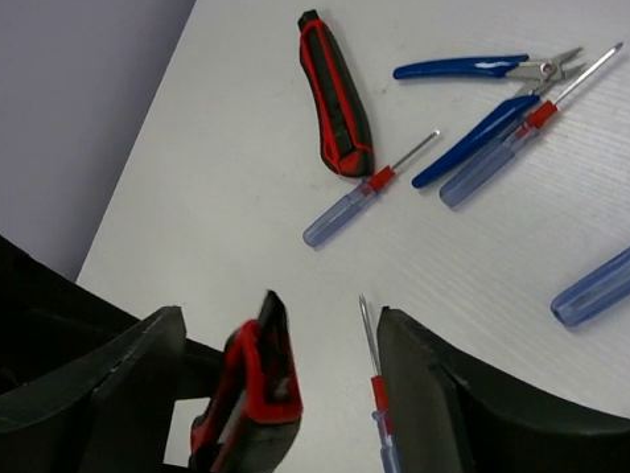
Estimate the camera's range to point (284,436).
a: 23.4 centimetres
b: 13.5 centimetres
-> b
How far back is point (23,218) relative to point (362,197), as seen by the camera?
a: 30.4 centimetres
b: 13.1 centimetres
c: 19.9 centimetres
-> c
How far into the scene is point (204,297), counting from the camera?
a: 16.7 centimetres
b: 28.2 centimetres
c: 47.8 centimetres
d: 9.8 centimetres
-> c
Of the two, point (61,259) and point (503,177), which is closest to the camera?
a: point (61,259)
b: point (503,177)
-> b
How far does point (584,93) lie from the point of view of this shot?
a: 5.5 centimetres
b: 17.4 centimetres
c: 31.1 centimetres
d: 9.8 centimetres
-> c
Point (204,297) to point (362,197), how far?
a: 18.8 centimetres
b: 11.5 centimetres
-> a
